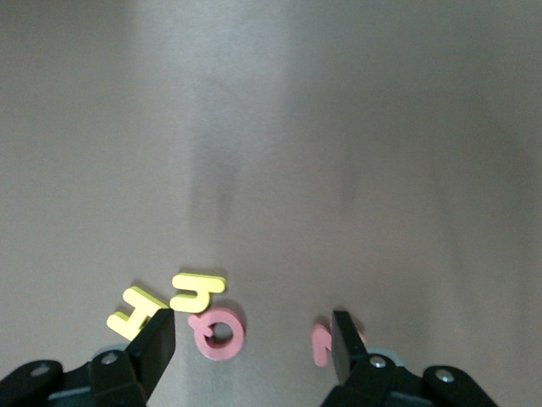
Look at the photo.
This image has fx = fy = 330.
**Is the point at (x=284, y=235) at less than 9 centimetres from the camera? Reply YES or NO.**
NO

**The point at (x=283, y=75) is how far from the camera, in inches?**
Approximately 8.5 inches

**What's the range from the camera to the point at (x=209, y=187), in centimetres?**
Approximately 21.8 centimetres

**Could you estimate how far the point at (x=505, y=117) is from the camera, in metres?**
Approximately 0.216 metres

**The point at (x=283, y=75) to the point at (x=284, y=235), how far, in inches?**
Approximately 4.2 inches

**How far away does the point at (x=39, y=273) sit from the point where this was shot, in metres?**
Approximately 0.219 metres

